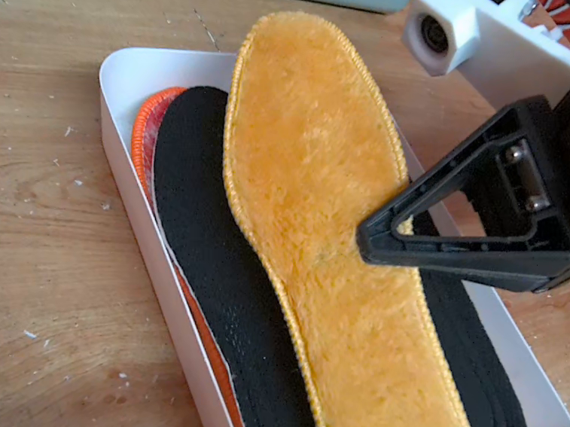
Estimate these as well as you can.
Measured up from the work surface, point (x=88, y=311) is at 0.000 meters.
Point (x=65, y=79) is 0.000 meters above the work surface.
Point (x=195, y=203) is 0.032 meters above the work surface.
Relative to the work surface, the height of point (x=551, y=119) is 0.128 meters.
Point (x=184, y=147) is 0.031 meters above the work surface.
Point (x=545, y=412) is 0.032 meters above the work surface.
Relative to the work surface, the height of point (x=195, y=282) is 0.032 meters.
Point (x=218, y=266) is 0.032 meters above the work surface.
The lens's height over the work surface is 0.212 meters.
